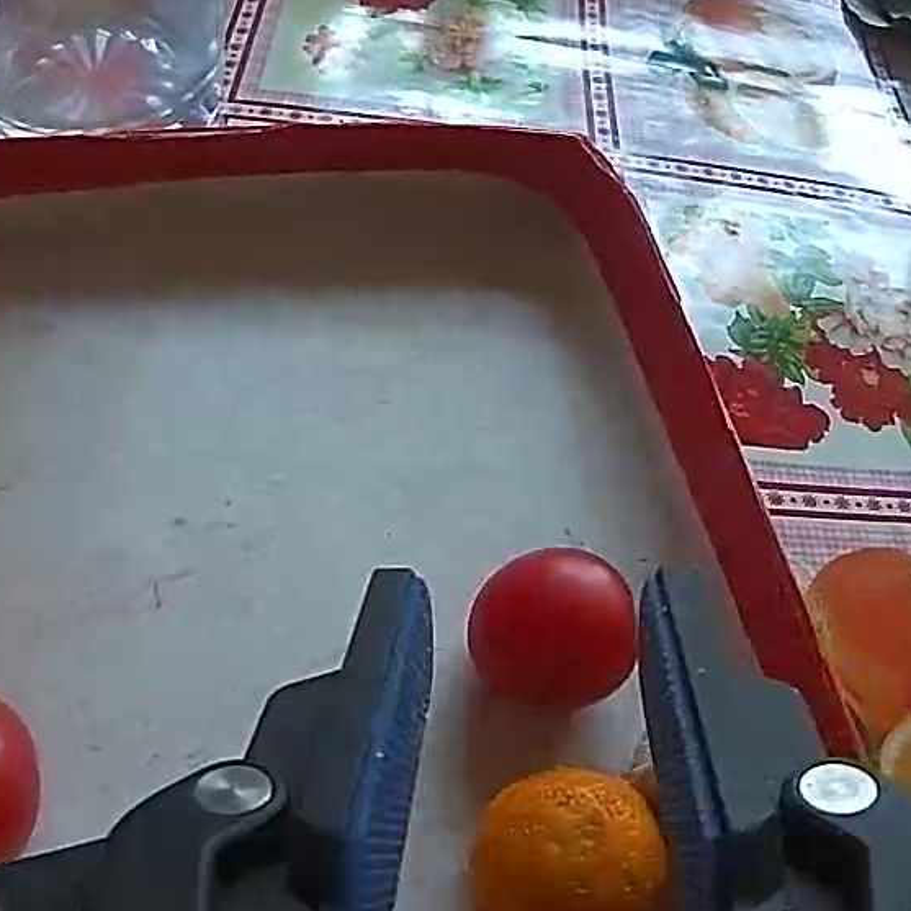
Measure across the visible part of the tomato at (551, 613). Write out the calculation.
True size: about 3.1 cm
Endpoints: (551, 548), (551, 705)
Apparent size = 705 - 548 = 157 px
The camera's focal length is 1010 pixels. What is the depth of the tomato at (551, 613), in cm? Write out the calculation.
Depth = focal length * true size / apparent size = 1010 * 3.1 / 157 = 19.9 cm
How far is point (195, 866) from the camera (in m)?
0.07
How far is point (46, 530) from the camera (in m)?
0.20
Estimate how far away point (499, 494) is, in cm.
22.7
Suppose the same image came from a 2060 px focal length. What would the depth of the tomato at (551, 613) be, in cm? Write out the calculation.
Depth = focal length * true size / apparent size = 2060 * 3.1 / 157 = 40.7 cm
